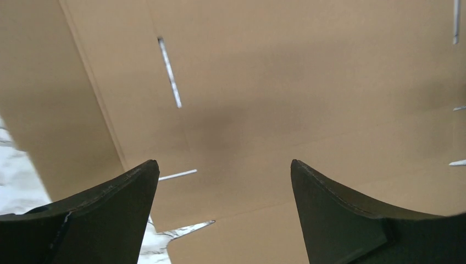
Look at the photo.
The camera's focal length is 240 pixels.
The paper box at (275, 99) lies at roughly 0.22 metres from the camera.
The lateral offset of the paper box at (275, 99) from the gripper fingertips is 0.04 metres right.
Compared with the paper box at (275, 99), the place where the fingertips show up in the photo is lower.
